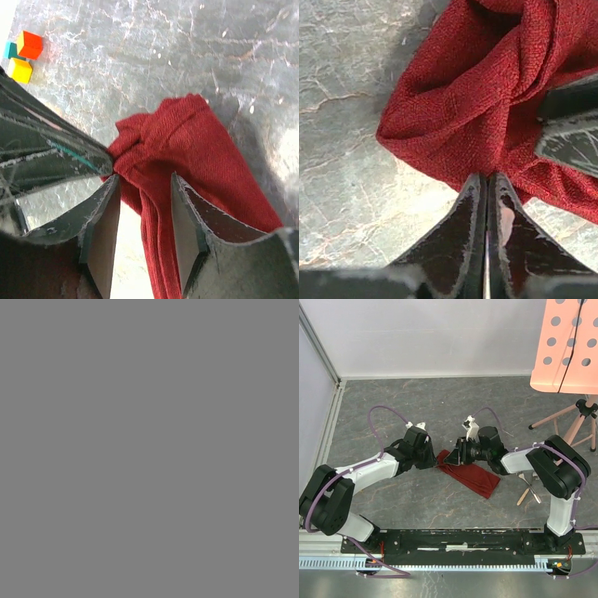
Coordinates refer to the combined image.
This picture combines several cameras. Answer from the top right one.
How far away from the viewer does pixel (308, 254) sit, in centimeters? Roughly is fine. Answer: 18 cm
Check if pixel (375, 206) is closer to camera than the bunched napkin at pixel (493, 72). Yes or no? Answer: no
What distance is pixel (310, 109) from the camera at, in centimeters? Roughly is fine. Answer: 16 cm
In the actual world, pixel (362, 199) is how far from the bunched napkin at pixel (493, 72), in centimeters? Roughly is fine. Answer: 7 cm
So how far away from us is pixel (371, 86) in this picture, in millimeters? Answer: 166 mm
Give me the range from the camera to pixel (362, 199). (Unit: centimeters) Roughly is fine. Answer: 18 cm
